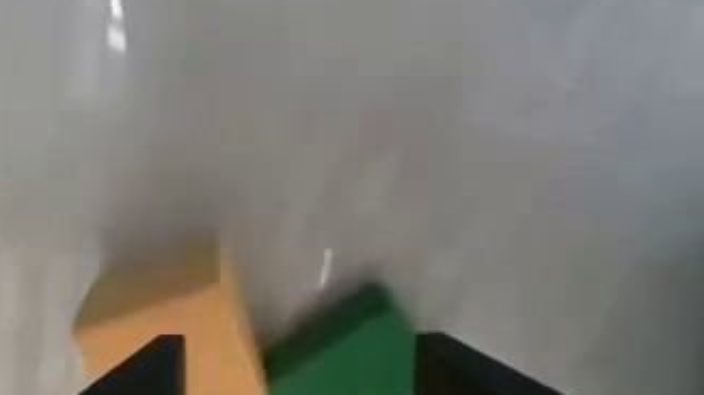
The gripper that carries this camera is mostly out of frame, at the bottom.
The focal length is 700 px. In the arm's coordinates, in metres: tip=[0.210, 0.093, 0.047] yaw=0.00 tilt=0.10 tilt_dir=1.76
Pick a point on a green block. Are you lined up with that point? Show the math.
Green block: pixel (337, 368)
Going straight down, the gripper lands at: (300, 268)
Offset right in the image ≈ 0.008 m
Offset up in the image ≈ -0.019 m
Image right, in the arm's axes = (cos(yaw), sin(yaw)) = (cos(0.00), sin(0.00)) = (1.000, 0.000)
Image up, in the arm's axes = (-sin(yaw), cos(yaw)) = (0.000, 1.000)
Move = offset right · image right + offset up · image up = 0.008 · (1.000, 0.000) + (-0.019) · (0.000, 1.000) = (0.008, -0.019) m
Target = tip + move = (0.210, 0.093) + (0.008, -0.019) = (0.218, 0.074) m
Length of the move = √(0.008² + (-0.019)²) = 0.021 m
Lined up (within 0.02 m)? 0.021 ≥ 0.02, so no
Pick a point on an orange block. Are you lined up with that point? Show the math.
Orange block: pixel (171, 296)
Going straight down, the gripper lands at: (300, 268)
Offset right in the image ≈ -0.026 m
Offset up in the image ≈ 0.003 m
Image right, in the arm's axes = (cos(yaw), sin(yaw)) = (cos(0.00), sin(0.00)) = (1.000, 0.000)
Image up, in the arm's axes = (-sin(yaw), cos(yaw)) = (0.000, 1.000)
Move = offset right · image right + offset up · image up = -0.026 · (1.000, 0.000) + 0.003 · (0.000, 1.000) = (-0.026, 0.003) m
Target = tip + move = (0.210, 0.093) + (-0.026, 0.003) = (0.184, 0.096) m
Length of the move = √((-0.026)² + 0.003²) = 0.026 m
Lined up (within 0.02 m)? 0.026 ≥ 0.02, so no
